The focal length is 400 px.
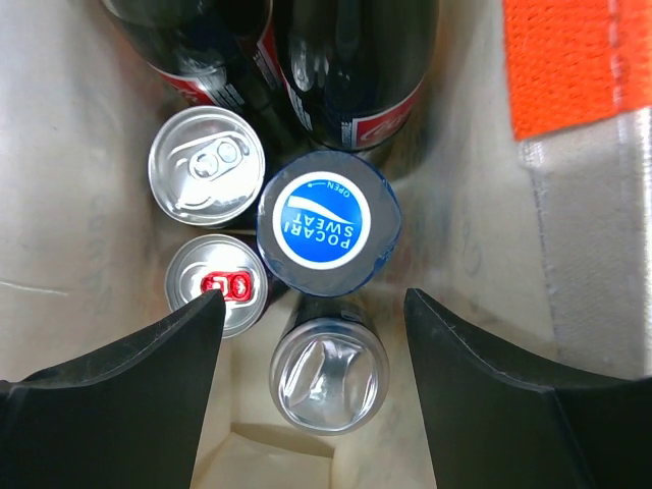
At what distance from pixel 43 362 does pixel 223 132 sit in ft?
0.39

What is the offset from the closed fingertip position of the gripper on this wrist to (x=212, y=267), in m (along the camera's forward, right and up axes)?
(0.047, -0.051, 0.009)

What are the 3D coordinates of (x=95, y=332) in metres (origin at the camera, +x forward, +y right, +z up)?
(0.177, -0.105, -0.038)

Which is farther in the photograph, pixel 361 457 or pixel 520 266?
pixel 361 457

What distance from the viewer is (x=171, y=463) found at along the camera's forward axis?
0.10m

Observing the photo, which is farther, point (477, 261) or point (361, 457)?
point (361, 457)

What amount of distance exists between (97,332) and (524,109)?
18.7 cm

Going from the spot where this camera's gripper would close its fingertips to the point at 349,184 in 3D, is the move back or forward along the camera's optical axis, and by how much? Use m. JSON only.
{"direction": "back", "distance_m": 0.030}

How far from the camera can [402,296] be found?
0.852 ft

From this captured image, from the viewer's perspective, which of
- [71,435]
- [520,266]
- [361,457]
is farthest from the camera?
[361,457]

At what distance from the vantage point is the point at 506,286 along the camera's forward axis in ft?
0.36

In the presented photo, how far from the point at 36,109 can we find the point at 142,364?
4.08 inches

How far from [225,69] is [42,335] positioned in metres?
0.12

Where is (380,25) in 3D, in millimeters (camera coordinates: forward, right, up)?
(117, 15, 65)

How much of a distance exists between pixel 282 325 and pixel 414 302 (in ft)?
0.69

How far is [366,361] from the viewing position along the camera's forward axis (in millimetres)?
178

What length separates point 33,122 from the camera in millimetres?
132

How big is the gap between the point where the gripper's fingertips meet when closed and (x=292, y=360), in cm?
4.5

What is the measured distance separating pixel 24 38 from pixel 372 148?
14.4 centimetres

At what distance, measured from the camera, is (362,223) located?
11.9 cm

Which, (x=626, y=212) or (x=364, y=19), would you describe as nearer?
(x=626, y=212)

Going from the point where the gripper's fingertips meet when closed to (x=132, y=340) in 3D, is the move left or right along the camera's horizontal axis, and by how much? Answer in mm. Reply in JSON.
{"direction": "left", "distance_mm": 42}

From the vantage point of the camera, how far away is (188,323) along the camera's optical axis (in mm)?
112

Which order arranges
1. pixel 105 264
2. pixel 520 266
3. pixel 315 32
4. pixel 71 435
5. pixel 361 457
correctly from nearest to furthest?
pixel 71 435, pixel 520 266, pixel 315 32, pixel 105 264, pixel 361 457

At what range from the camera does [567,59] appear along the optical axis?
7.4cm

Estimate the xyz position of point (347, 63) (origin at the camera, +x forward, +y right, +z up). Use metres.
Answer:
(0.133, 0.006, 0.061)

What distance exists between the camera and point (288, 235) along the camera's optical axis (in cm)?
12.0
